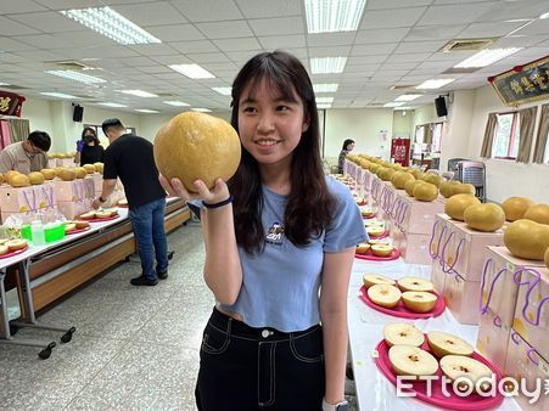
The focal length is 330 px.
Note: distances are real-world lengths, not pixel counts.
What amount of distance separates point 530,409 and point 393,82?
8.33 metres

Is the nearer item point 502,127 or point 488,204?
point 488,204

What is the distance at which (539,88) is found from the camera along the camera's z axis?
646cm

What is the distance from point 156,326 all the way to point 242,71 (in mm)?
2458

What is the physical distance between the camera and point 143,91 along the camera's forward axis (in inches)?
355

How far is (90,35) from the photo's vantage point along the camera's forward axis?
4.35m

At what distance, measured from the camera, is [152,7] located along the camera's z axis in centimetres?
349

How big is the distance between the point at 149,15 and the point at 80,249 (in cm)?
270

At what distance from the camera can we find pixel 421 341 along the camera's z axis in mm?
1182

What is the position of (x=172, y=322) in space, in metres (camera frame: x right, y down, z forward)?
(-0.85, 0.98, 2.72)

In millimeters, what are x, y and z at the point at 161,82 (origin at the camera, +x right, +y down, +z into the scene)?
(-2651, -2877, 7610)

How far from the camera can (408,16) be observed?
3.91 metres

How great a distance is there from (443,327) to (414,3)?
347cm

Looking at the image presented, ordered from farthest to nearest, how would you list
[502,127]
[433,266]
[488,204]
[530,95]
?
[502,127]
[530,95]
[433,266]
[488,204]

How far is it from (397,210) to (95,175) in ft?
10.3

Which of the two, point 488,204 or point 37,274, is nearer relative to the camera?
point 488,204

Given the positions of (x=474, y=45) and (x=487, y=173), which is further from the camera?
(x=487, y=173)

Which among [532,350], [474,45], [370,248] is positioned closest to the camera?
[532,350]

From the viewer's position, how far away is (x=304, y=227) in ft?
2.71

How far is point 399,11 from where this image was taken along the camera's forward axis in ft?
12.3

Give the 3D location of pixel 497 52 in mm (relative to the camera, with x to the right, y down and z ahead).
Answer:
(3645, -2516, 5751)

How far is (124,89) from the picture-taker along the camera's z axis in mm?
8582

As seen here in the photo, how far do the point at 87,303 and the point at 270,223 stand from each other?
9.42 feet
